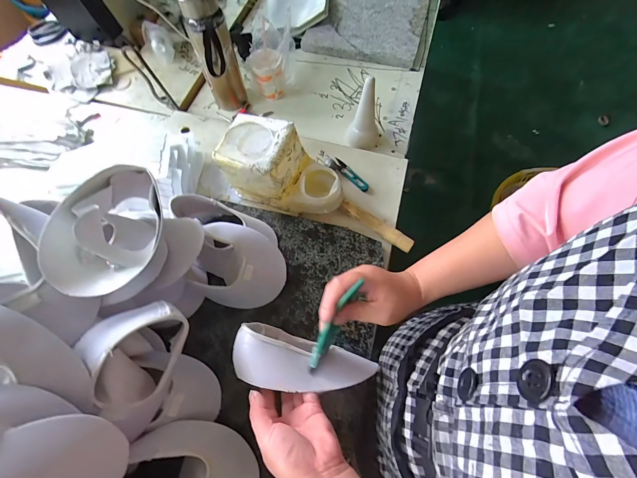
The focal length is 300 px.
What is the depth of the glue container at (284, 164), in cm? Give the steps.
Edges: (238, 113), (326, 213)
Physical size ≈ 24.0 cm
Size in the image = √((326 − 238)² + (213 − 113)²) = 133 px
Distance from the camera = focal length × physical size ÷ size in the image = 300 × 24.0 ÷ 133 = 54.1 cm
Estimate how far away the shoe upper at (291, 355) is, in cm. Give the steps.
Edges: (236, 333), (373, 375)
Physical size ≈ 19.1 cm
Size in the image = √((373 − 236)² + (375 − 333)²) = 143 px
Distance from the camera = focal length × physical size ÷ size in the image = 300 × 19.1 ÷ 143 = 40.1 cm
